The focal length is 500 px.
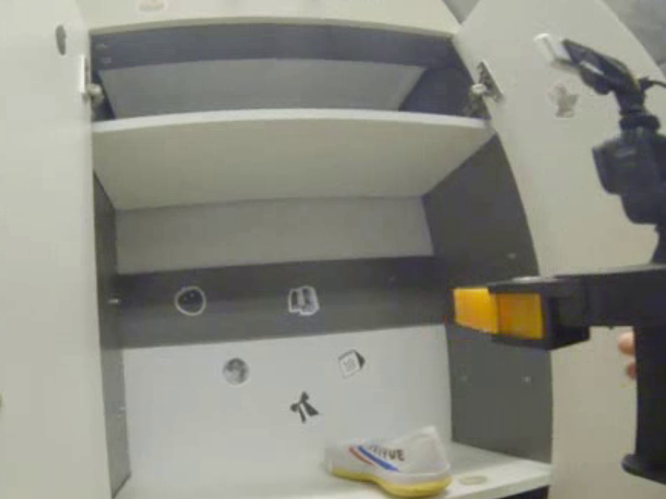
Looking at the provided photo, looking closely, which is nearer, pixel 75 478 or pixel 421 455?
pixel 75 478

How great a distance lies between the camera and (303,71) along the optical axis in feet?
2.238

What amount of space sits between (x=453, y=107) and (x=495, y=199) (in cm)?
15.9

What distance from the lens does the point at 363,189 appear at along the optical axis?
76.3 cm

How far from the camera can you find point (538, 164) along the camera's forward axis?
520 mm

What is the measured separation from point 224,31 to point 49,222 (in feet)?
1.322

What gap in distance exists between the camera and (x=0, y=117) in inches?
8.82

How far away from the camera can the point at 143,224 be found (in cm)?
66.8

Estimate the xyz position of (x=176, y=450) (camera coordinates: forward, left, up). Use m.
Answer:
(0.611, 0.209, -0.324)

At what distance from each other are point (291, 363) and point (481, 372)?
0.280 m

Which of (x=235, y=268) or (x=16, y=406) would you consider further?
(x=235, y=268)

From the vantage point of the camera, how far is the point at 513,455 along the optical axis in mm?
555

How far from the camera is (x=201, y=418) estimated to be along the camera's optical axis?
0.633m

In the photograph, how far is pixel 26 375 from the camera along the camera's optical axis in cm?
22.0

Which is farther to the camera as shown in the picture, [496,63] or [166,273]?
[166,273]

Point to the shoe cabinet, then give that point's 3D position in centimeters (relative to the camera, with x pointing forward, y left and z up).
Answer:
[276, 6], at (58.1, 4.0, 36.6)

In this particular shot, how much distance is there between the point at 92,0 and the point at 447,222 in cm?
61.2

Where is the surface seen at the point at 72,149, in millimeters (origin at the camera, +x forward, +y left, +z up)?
(388, 223, 112)
